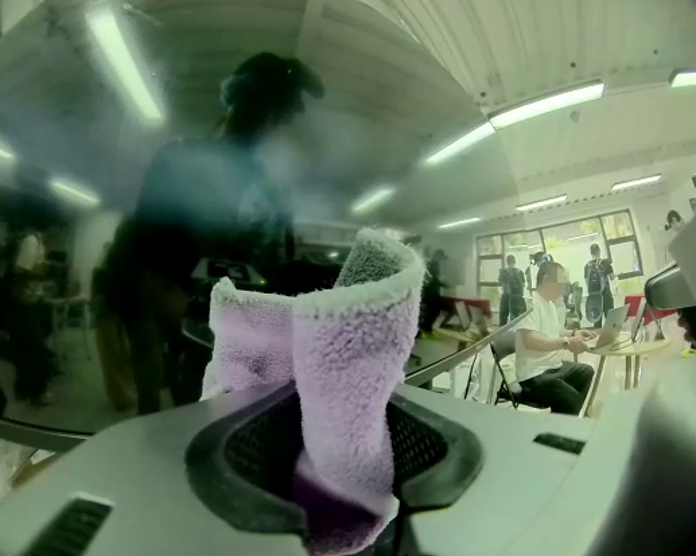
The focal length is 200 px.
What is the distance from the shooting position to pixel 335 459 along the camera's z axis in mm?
60

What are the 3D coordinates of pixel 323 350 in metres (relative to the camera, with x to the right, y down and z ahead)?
(-0.006, 0.019, 0.051)

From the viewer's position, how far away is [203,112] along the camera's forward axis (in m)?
0.085

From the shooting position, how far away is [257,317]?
0.085 metres

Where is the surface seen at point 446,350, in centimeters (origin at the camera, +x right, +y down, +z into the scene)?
(11.7, 8.5, 22.2)

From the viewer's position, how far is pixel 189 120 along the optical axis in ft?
0.266

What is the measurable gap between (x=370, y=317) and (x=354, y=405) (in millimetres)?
30

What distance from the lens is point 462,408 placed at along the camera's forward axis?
60 millimetres

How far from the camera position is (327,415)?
0.187 ft

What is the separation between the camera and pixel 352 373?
0.053m

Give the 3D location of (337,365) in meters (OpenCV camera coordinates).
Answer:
(-0.003, 0.024, 0.052)

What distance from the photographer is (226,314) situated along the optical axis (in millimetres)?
85

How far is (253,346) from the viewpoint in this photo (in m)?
0.087

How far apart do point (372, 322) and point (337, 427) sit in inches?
1.55
